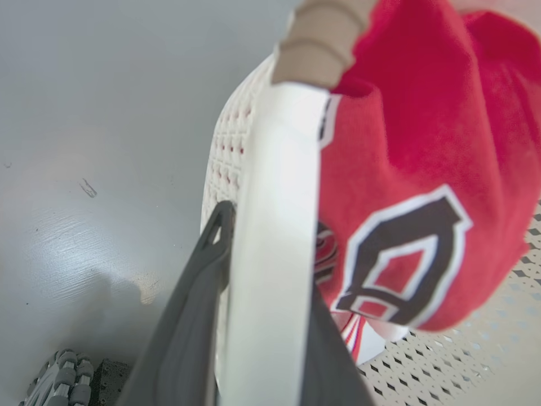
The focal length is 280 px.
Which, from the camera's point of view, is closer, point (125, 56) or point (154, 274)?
point (125, 56)

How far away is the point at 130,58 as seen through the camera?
285 mm

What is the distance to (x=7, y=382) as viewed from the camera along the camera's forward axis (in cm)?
30.6

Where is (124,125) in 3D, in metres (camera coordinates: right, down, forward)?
(-0.170, -0.091, 0.301)

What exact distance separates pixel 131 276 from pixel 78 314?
0.080 meters

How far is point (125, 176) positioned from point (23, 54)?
0.529 ft

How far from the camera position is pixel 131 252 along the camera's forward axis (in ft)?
1.142

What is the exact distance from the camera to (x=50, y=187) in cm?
28.5

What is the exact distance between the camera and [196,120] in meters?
0.330

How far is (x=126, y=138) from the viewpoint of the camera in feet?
1.005

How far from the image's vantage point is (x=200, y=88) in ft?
1.050

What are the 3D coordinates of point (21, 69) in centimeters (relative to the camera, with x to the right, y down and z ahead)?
(-25.7, -13.9, 24.5)

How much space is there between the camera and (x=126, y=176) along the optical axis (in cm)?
32.0

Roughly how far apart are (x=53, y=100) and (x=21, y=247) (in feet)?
0.568

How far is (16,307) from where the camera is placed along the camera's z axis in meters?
0.290

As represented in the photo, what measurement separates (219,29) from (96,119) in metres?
0.176

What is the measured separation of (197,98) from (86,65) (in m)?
0.125

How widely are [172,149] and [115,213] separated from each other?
0.356ft

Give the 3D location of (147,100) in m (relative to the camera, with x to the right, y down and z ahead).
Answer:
(-0.143, -0.120, 0.303)
